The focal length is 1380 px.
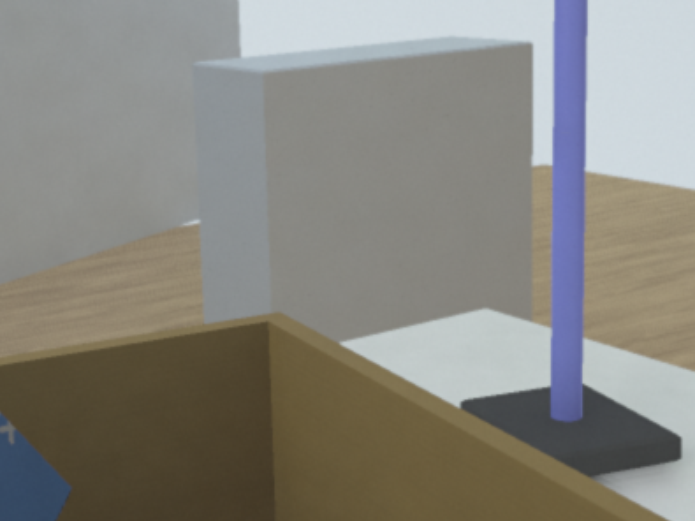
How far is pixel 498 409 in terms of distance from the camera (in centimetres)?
76.7

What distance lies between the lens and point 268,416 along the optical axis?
0.393 m

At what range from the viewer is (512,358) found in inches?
35.90

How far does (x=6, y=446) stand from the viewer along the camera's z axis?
11.65 inches

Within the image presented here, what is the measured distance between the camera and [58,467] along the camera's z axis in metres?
0.365

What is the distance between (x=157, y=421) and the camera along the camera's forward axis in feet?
1.236

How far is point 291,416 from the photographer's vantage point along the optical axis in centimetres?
38.2

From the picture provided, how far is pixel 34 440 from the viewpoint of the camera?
36.0 cm
